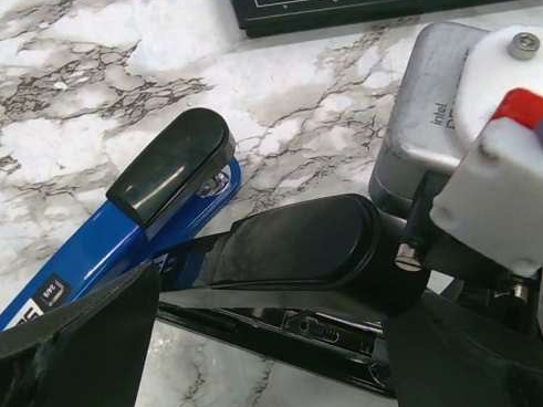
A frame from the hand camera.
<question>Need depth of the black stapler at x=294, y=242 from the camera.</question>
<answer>Approximately 11.3 centimetres</answer>
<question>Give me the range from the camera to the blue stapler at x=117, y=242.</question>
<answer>Approximately 19.3 centimetres</answer>
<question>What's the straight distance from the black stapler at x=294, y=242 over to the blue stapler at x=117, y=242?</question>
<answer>Approximately 10.9 centimetres</answer>
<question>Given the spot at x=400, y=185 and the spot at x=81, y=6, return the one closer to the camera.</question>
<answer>The spot at x=400, y=185</answer>
